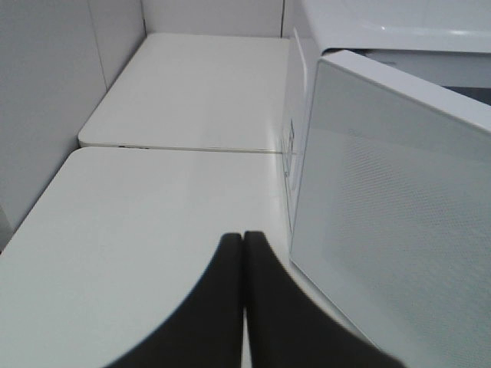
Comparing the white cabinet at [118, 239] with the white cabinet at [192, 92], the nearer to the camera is the white cabinet at [118, 239].
